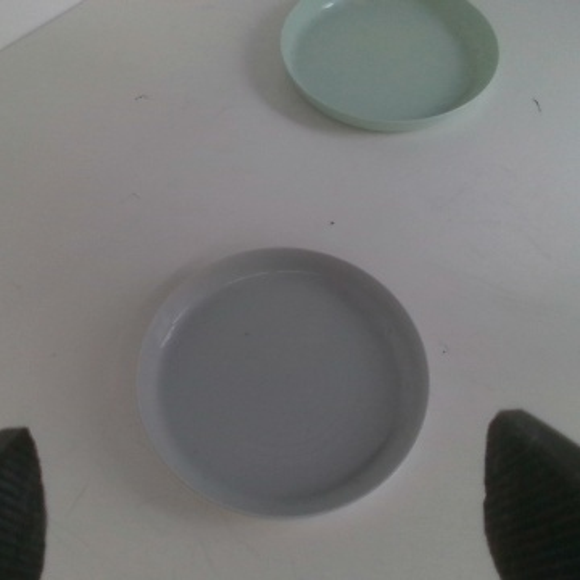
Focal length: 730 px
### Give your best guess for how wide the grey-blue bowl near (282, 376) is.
The grey-blue bowl near (282, 376) has a width of 0.187 m.

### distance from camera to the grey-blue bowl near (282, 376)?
Along the camera's viewing axis, the grey-blue bowl near (282, 376) is 0.492 m out.

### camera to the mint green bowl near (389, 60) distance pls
The mint green bowl near (389, 60) has a depth from the camera of 0.687 m.

